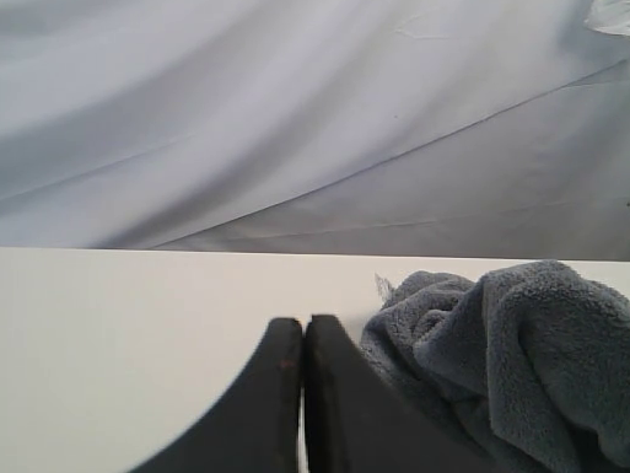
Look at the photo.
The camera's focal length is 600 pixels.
Please determine how far apart the point at (405, 350) and the towel at (548, 359) are. Answer in meters. No need to be exact. Digits only. 0.08
what's the real distance the point at (493, 435) to the point at (39, 376)
Answer in meters. No need to be exact. Digits only. 0.24
Does the towel at (548, 359) appear closer to the camera than the point at (306, 23) in this picture? (Y/N) Y
Which of the point at (253, 428) and the point at (145, 376) is the camera farther from? point at (145, 376)
